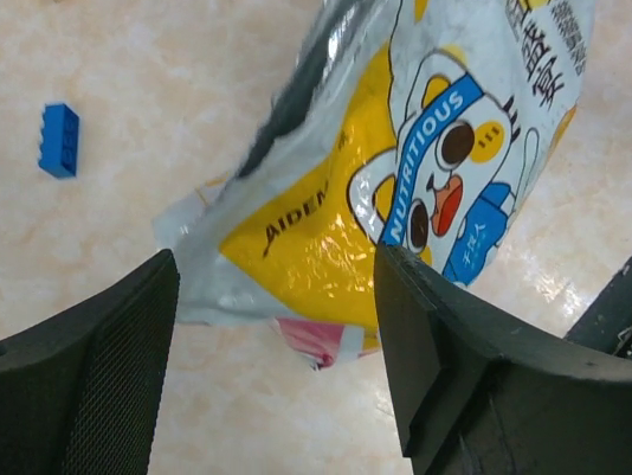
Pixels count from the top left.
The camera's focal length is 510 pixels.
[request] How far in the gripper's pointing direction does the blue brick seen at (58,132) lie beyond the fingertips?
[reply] The blue brick seen at (58,132): 26.2 cm.
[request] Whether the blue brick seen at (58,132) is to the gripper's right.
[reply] nope
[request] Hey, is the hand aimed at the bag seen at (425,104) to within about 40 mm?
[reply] nope
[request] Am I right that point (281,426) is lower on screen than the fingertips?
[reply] Yep.
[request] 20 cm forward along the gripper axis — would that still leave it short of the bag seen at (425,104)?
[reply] nope
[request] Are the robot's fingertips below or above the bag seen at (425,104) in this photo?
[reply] The robot's fingertips appear below the bag seen at (425,104) in the photo.
